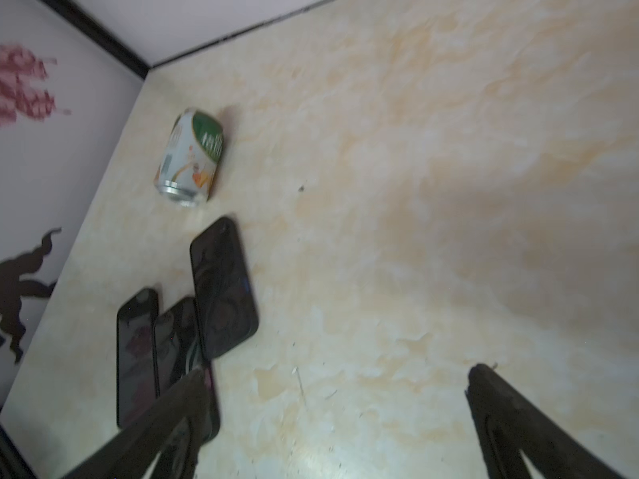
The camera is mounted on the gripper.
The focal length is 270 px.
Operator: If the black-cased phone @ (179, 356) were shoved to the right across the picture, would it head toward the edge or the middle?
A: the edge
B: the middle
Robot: B
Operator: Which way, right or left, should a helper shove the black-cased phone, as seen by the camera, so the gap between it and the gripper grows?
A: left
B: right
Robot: A
